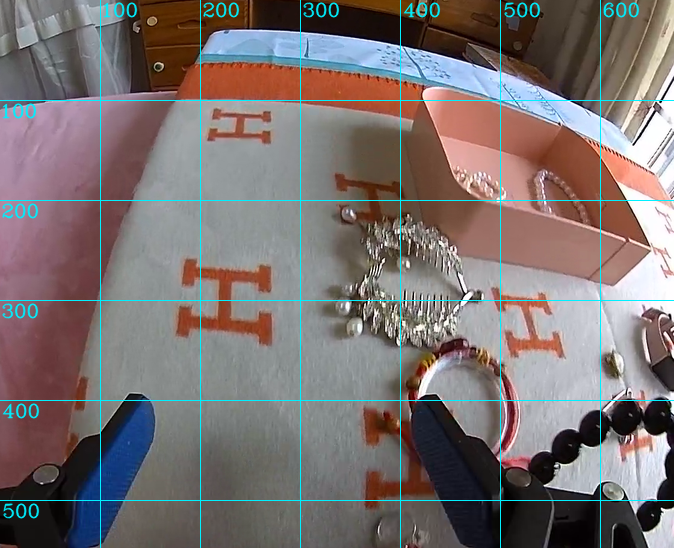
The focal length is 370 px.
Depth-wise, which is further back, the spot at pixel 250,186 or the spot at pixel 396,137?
The spot at pixel 396,137
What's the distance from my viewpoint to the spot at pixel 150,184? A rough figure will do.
212 millimeters
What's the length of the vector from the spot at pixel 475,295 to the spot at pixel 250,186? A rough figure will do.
148 millimeters
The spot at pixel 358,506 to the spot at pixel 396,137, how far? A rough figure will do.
253 millimeters
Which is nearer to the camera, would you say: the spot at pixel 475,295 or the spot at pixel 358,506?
The spot at pixel 358,506
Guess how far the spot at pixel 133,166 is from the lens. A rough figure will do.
387 millimeters
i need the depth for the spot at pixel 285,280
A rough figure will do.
188 millimeters
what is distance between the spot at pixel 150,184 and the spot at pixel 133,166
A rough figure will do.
228 millimeters
